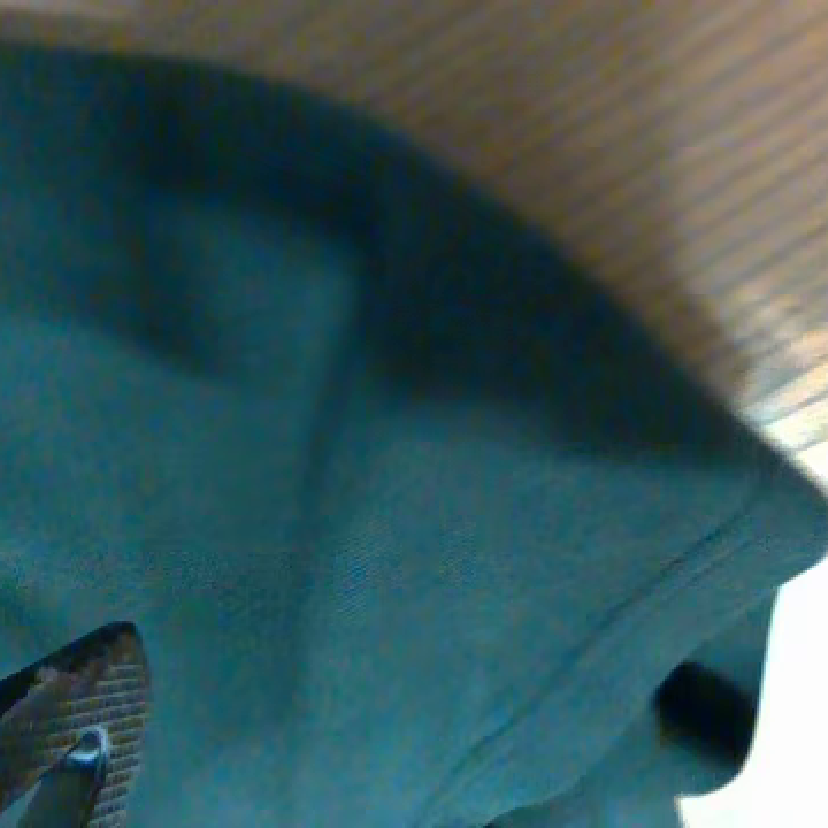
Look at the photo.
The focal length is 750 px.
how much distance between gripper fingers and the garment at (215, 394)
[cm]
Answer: ~8.2 cm
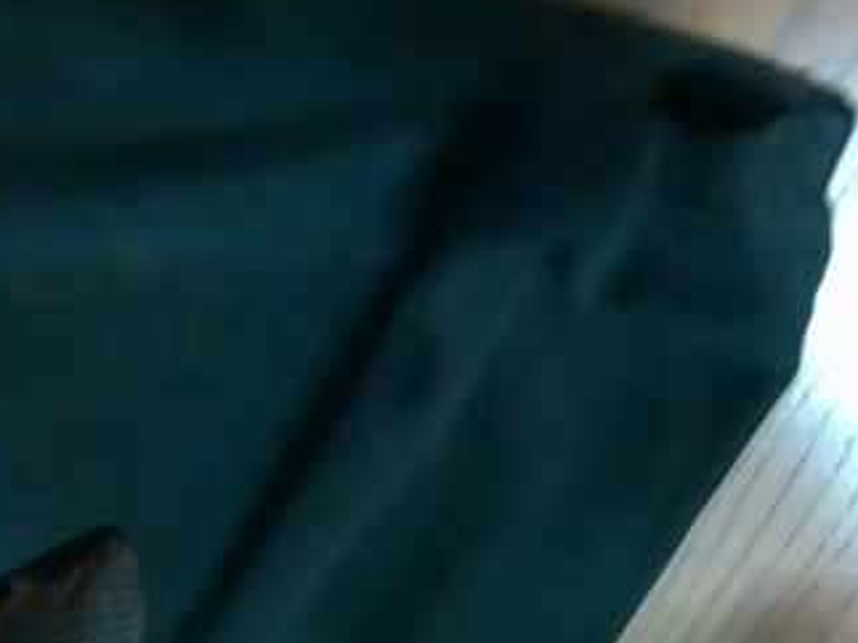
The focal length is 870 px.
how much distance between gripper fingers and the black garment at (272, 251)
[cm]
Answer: ~10.5 cm
